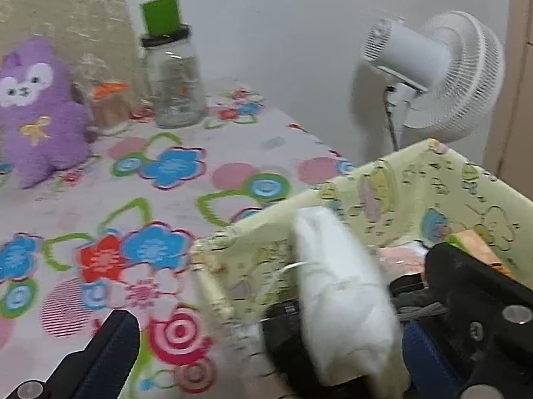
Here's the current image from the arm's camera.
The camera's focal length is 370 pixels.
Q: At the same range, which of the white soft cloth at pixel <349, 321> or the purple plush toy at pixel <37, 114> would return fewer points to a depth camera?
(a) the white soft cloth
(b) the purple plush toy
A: a
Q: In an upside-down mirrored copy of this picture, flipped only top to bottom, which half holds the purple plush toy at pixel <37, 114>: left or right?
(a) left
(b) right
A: a
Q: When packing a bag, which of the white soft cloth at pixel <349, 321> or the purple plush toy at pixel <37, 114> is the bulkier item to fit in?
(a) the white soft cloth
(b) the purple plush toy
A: b
